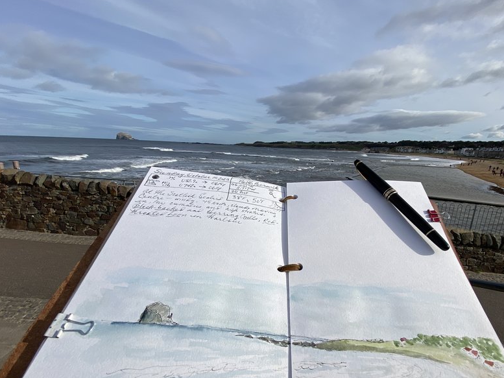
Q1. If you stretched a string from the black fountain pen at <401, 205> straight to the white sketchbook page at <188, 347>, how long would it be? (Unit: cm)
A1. 24.9 cm

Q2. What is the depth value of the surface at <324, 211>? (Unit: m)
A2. 0.401 m

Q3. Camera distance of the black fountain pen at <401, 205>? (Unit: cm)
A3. 38.8 cm

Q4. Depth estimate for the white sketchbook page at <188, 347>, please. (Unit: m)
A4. 0.281 m

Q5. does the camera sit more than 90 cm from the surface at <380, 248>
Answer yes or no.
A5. no

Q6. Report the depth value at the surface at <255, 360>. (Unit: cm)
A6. 27.5 cm

